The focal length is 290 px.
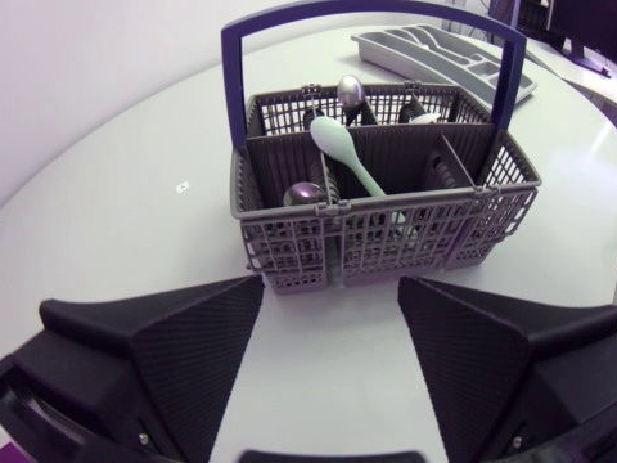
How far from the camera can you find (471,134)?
0.208 metres

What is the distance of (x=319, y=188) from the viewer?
0.654 feet

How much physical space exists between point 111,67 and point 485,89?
76.7 cm

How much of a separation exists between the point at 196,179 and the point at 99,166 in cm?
23.3

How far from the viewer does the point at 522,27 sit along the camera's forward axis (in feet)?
2.645

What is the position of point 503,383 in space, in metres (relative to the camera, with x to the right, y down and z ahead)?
(0.039, 0.033, 0.044)

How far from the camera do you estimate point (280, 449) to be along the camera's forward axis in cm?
18.0

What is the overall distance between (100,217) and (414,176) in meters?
0.402

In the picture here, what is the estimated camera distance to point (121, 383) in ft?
0.130

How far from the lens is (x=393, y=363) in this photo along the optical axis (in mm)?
214

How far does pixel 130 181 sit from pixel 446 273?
1.415 feet

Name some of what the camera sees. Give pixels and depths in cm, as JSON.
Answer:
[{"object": "basket", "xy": [369, 211], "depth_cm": 16.9}]

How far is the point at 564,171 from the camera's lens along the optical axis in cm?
32.0

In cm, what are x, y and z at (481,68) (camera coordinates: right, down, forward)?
(36.7, -34.5, 47.2)

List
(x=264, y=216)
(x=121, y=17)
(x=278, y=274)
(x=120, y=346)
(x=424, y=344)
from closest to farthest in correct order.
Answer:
(x=120, y=346) → (x=424, y=344) → (x=264, y=216) → (x=278, y=274) → (x=121, y=17)

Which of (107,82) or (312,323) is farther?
(107,82)

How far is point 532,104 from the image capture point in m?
0.438

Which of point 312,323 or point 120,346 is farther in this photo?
point 312,323
